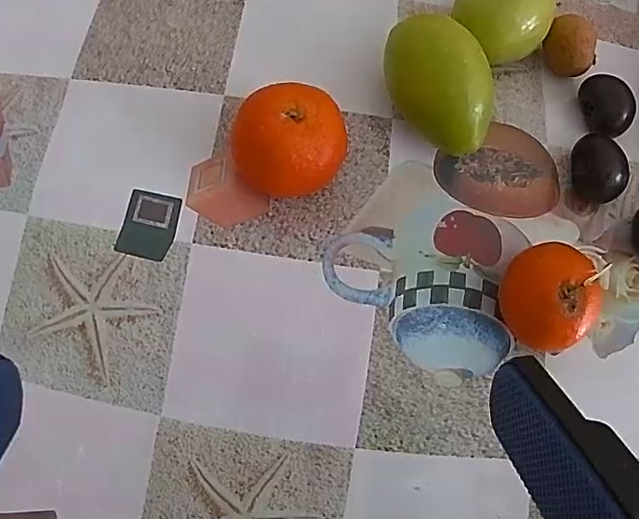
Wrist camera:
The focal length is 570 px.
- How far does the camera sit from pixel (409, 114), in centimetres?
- 19.5 centimetres.
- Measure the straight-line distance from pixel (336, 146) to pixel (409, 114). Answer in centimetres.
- 3.3 centimetres.
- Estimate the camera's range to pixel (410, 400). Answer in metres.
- 0.188 metres.
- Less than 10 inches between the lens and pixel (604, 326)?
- Yes.
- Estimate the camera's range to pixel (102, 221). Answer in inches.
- 7.7 inches.
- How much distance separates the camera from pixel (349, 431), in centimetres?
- 18.5 centimetres.
